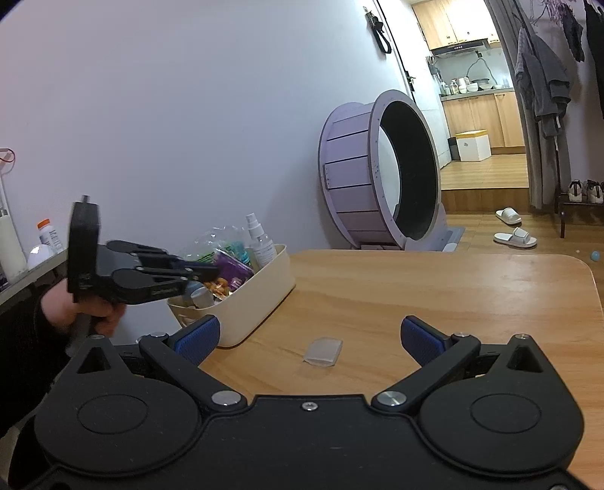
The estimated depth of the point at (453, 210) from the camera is 77 inches.
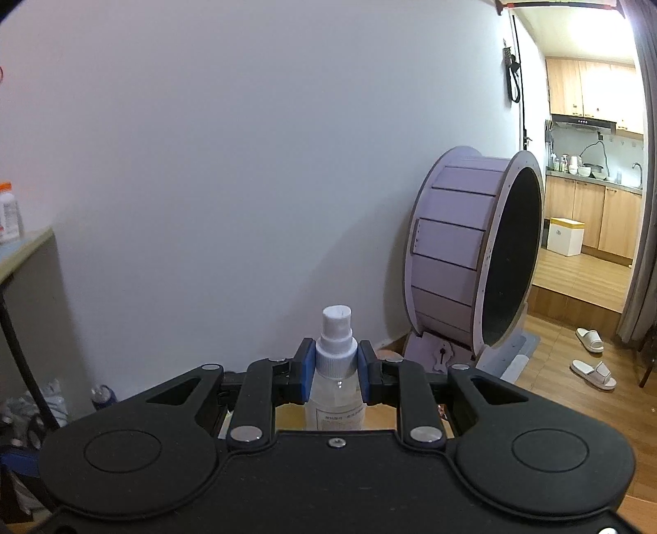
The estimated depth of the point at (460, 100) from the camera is 47 inches.
